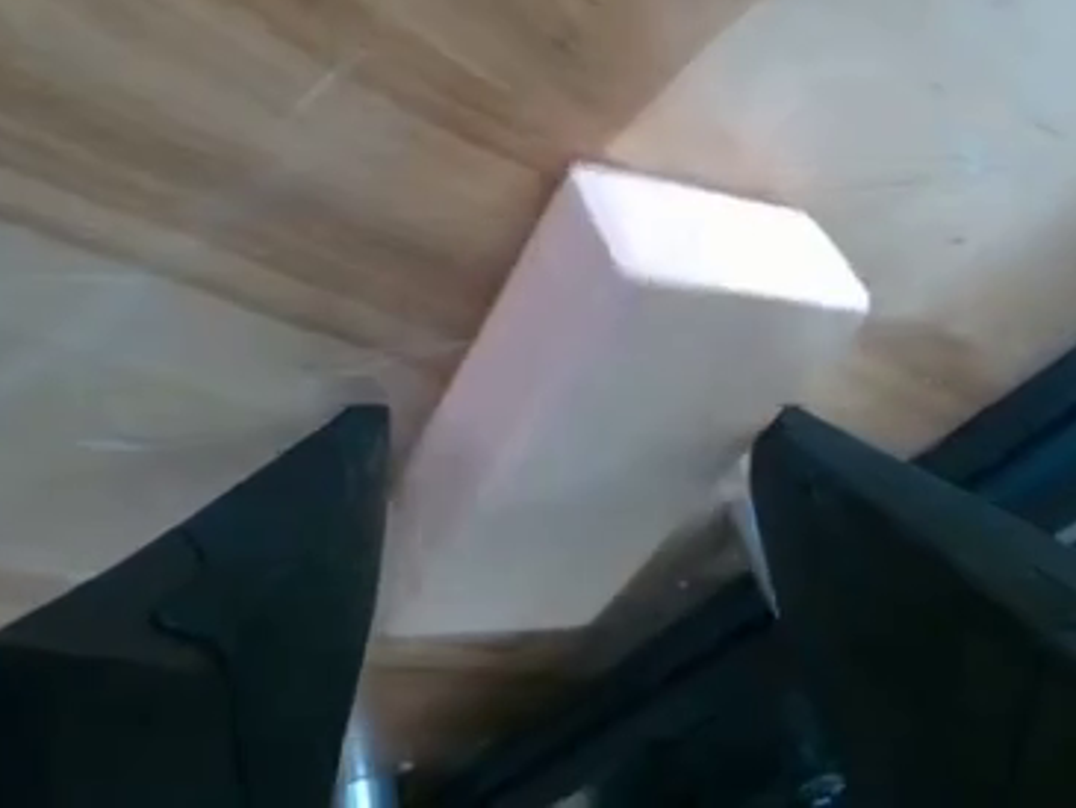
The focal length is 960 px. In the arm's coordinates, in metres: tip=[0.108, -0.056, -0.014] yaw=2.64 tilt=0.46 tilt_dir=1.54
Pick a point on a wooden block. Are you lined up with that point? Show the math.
Wooden block: at (623, 402)
Going straight down, the gripper lands at: (581, 442)
Error right in the image ≈ 0.001 m
Error up in the image ≈ 0.015 m
Image right, in the arm's axes = (cos(yaw), sin(yaw)) = (cos(2.64), sin(2.64)) = (-0.877, 0.481)
Image up, in the arm's axes = (-sin(yaw), cos(yaw)) = (-0.481, -0.877)
Move = error right · image right + error up · image up = 0.001 · (-0.877, 0.481) + 0.015 · (-0.481, -0.877) = (-0.008, -0.013) m
Target = tip + move = (0.108, -0.056) + (-0.008, -0.013) = (0.100, -0.069) m
Distance to move = √((-0.008)² + (-0.013)²) = 0.015 m
Lined up (within 0.02 m)? 0.015 < 0.02, so yes
